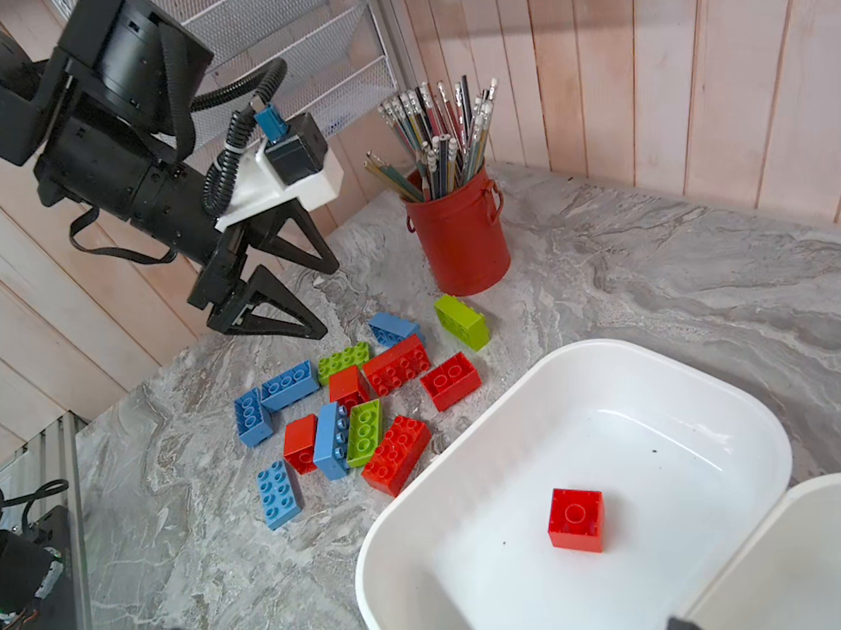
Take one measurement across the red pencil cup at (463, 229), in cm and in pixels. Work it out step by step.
Physical size ≈ 11.0 cm
Opposite edges: (448, 195), (488, 287)
Size in the image = √((488 − 448)² + (287 − 195)²) = 100 px
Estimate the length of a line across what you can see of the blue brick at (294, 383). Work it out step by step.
Physical size ≈ 7.0 cm
Opposite edges: (260, 402), (315, 373)
Size in the image = √((315 − 260)² + (402 − 373)²) = 62 px
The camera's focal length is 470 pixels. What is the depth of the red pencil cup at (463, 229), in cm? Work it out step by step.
Depth = focal length × physical size / size in the image = 470 × 11.0 / 100 = 51.7 cm
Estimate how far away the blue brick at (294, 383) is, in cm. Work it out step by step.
Depth = focal length × physical size / size in the image = 470 × 7.0 / 62 = 53.1 cm
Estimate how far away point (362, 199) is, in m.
0.859
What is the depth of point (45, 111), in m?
0.275
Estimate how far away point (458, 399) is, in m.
0.445
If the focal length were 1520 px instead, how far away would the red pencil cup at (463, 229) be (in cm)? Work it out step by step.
Depth = focal length × physical size / size in the image = 1520 × 11.0 / 100 = 167.2 cm
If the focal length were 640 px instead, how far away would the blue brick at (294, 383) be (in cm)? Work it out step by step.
Depth = focal length × physical size / size in the image = 640 × 7.0 / 62 = 72.3 cm
